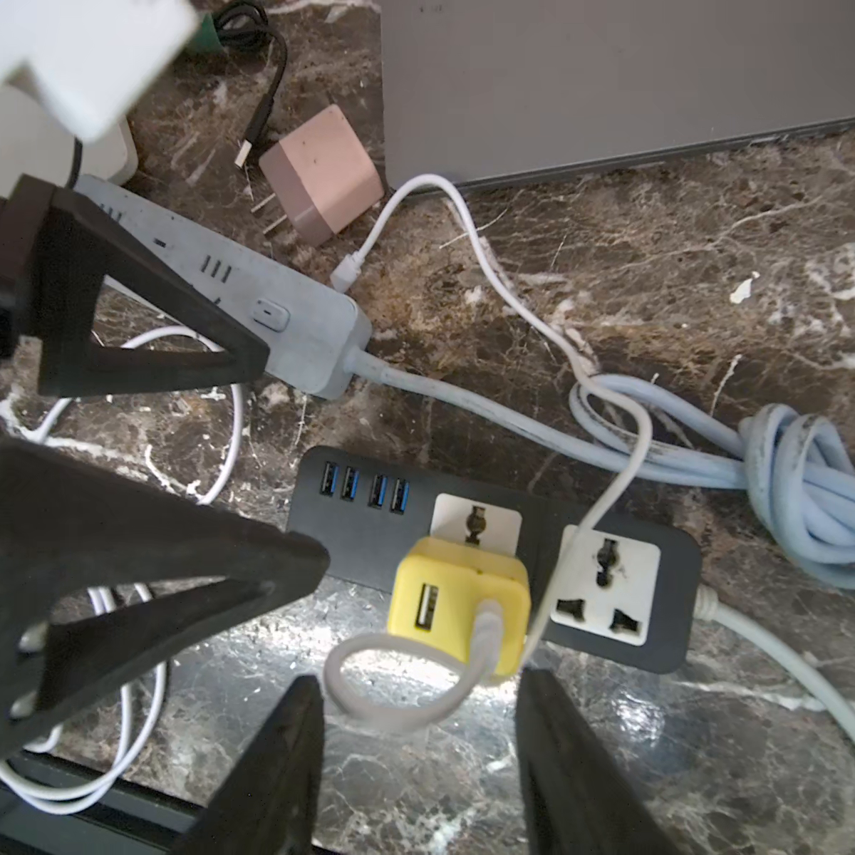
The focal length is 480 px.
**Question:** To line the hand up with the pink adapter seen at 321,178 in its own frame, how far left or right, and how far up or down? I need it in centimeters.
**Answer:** left by 4.8 cm, up by 8.4 cm

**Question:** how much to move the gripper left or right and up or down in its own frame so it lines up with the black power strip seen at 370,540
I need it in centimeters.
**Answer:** left by 2.2 cm, down by 3.8 cm

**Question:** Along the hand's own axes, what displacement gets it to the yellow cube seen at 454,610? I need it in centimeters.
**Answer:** right by 0.9 cm, down by 2.3 cm, forward by 4.3 cm

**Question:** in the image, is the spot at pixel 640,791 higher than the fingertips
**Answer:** no

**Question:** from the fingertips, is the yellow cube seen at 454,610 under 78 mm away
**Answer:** yes

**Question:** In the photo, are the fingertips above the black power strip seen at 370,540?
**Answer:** no

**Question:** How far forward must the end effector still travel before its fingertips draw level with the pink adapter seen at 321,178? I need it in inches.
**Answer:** 7.1 in

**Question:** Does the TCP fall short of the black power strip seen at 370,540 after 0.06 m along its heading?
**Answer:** yes

